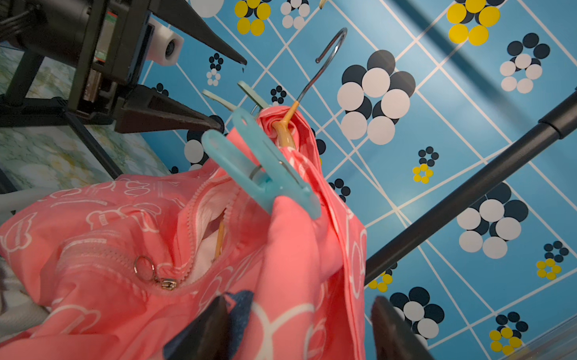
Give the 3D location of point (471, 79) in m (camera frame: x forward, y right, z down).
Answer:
(0.488, 0.349, -0.179)

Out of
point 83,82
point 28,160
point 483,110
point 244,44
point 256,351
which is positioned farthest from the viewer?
point 244,44

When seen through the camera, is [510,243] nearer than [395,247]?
No

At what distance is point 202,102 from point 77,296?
562 millimetres

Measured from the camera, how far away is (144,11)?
0.163 metres

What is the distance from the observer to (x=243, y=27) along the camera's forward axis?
0.596m

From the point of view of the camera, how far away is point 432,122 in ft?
1.704

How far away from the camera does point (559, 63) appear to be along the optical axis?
1.464ft

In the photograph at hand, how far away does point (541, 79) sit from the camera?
45.8cm

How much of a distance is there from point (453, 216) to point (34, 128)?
0.679 m

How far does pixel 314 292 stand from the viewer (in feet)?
0.309

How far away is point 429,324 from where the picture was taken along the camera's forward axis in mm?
592

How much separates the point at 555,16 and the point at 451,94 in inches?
7.83

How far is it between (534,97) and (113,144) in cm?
85.8

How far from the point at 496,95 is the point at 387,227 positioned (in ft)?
1.040

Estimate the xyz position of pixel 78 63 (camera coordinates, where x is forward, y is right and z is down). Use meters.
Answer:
(0.175, -0.141, -0.074)

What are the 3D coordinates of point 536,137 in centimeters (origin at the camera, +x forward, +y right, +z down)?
(26.6, 25.6, -4.1)

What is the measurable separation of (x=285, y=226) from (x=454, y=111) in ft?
1.763

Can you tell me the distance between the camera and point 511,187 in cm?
50.2

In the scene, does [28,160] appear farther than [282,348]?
Yes

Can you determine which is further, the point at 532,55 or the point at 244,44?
the point at 244,44

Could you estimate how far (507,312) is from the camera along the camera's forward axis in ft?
1.778

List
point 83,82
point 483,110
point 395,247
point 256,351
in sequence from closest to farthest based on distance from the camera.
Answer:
point 256,351, point 83,82, point 395,247, point 483,110
